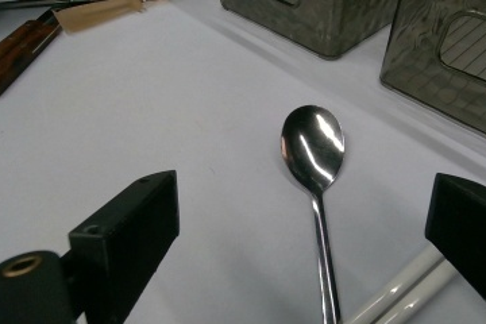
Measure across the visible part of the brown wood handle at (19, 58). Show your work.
Actual span ≈ 2.2 cm
Endpoints: (9, 48), (27, 66)
Span in pixels = √((27 - 9)² + (66 - 48)²) = 25 px
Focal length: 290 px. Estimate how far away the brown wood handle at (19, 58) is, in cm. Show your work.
Depth = focal length × actual span / span in pixels = 290 × 2.2 / 25 = 25.5 cm
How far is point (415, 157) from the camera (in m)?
0.167
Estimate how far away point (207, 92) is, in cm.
21.4
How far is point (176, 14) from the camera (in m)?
0.295
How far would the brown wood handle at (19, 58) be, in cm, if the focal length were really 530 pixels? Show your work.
Depth = focal length × actual span / span in pixels = 530 × 2.2 / 25 = 46.6 cm
